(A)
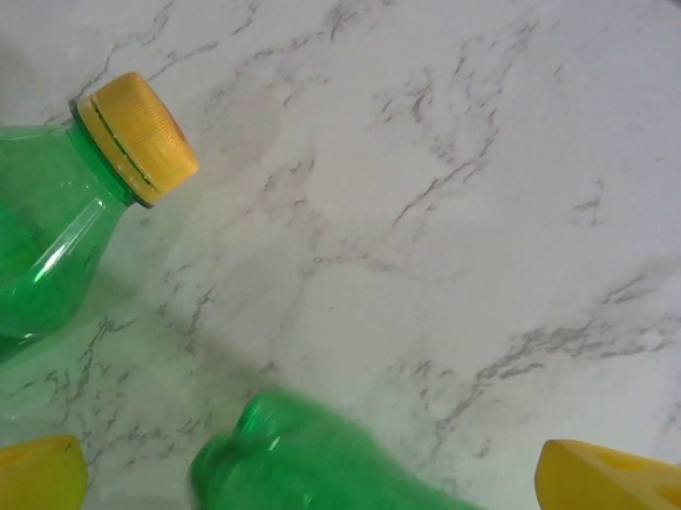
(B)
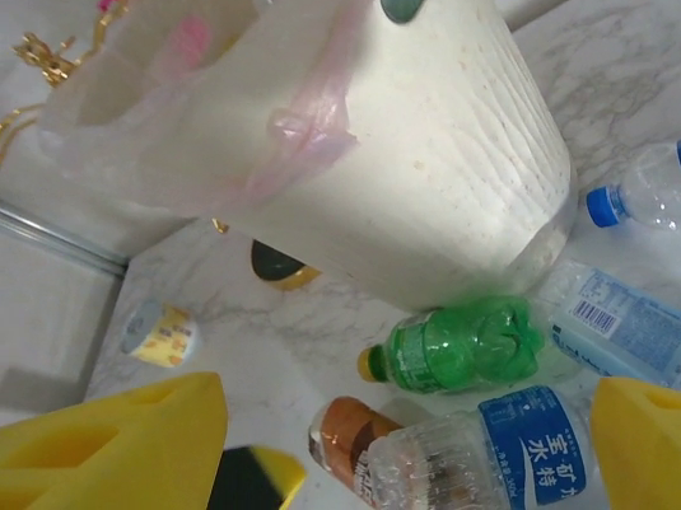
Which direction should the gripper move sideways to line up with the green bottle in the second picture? right
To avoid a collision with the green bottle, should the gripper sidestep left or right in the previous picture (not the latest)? right
